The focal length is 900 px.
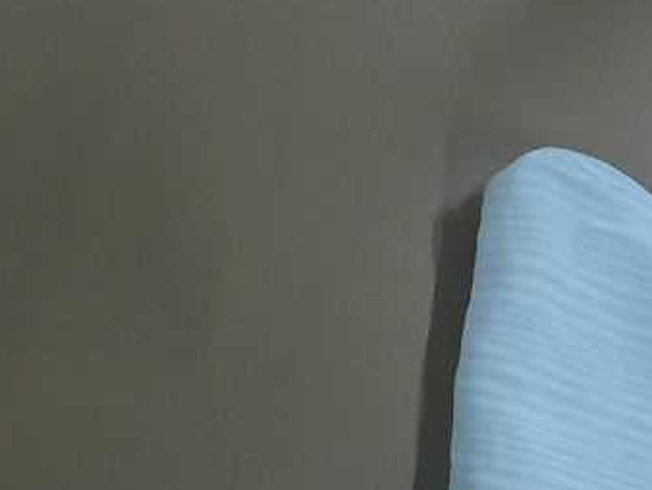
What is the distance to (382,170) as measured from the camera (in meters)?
0.306

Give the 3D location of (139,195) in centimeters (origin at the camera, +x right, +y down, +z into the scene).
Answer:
(-5.7, -1.5, 27.6)

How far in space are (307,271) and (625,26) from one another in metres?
0.174

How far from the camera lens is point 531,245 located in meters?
0.293

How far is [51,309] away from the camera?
0.849ft

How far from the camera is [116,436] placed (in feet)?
0.838

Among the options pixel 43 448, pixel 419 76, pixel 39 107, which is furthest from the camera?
pixel 419 76

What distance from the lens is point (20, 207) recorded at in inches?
10.38

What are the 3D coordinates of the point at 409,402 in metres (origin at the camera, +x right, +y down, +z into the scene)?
(0.027, 0.050, 0.288)

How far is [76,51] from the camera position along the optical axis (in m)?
0.282

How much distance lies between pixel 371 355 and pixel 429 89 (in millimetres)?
100

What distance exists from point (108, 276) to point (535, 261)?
0.135m

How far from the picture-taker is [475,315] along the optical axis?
290 mm

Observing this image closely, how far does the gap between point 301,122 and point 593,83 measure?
0.122 m

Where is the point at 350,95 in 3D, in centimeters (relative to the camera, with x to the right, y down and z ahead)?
(0.8, -5.2, 31.0)

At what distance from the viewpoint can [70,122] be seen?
0.275 m

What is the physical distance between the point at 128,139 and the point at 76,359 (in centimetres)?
7.0

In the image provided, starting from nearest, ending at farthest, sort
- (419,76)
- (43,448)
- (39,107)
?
(43,448) → (39,107) → (419,76)

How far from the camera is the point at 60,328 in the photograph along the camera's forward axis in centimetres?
25.8

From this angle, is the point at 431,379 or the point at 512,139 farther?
the point at 512,139

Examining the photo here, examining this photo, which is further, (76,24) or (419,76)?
(419,76)

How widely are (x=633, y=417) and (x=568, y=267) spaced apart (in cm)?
5.7

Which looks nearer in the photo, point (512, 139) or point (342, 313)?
point (342, 313)
